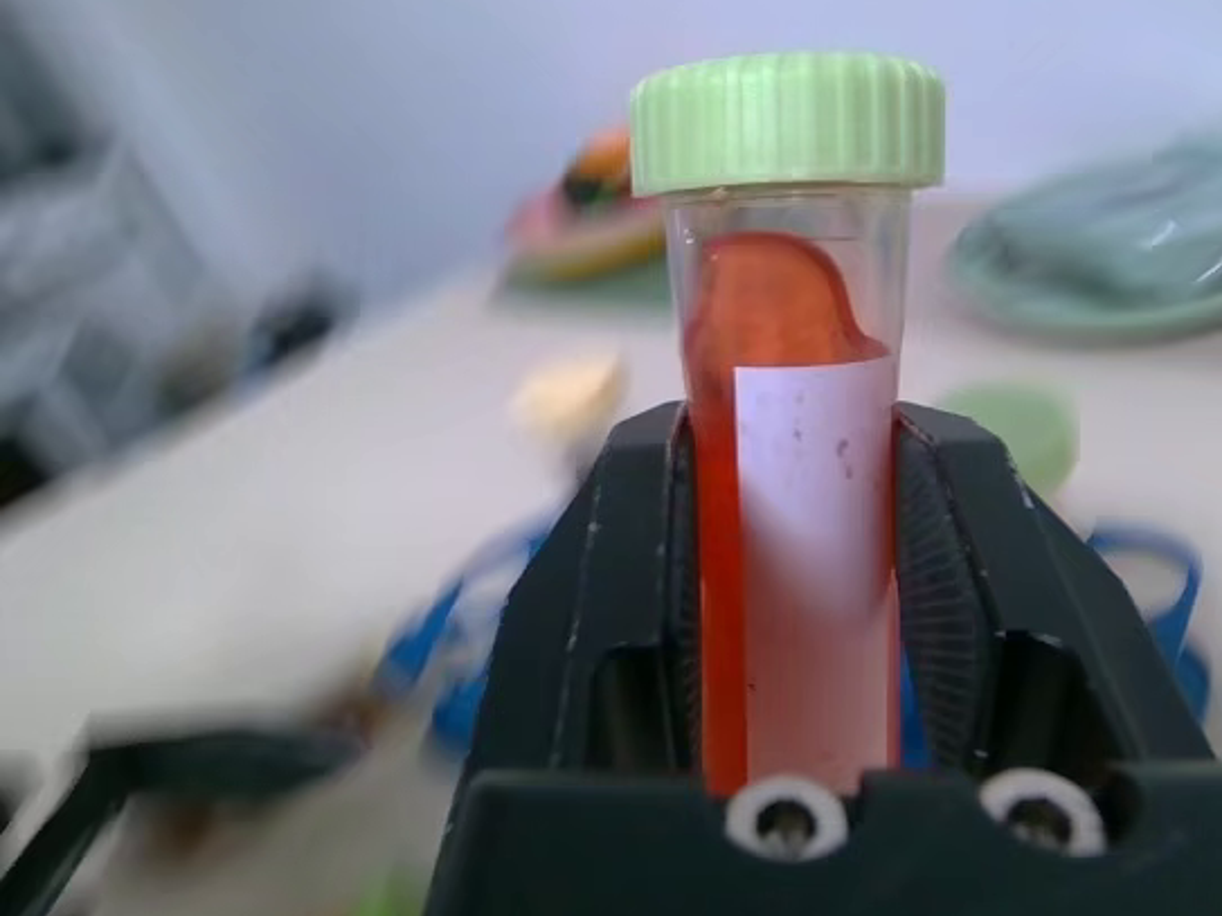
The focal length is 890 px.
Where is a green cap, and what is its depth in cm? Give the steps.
Position in the image: (757, 120)
Endpoints: (630, 126), (945, 116)
Apparent span = √((945 - 630)² + (126 - 116)²) = 315 px
Actual span ≈ 3.1 cm
Distance from the camera = focal length × actual span / apparent span = 890 × 3.1 / 315 = 8.8 cm
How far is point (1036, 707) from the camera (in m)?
0.066
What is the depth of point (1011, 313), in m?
0.454
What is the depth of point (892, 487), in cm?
10.0
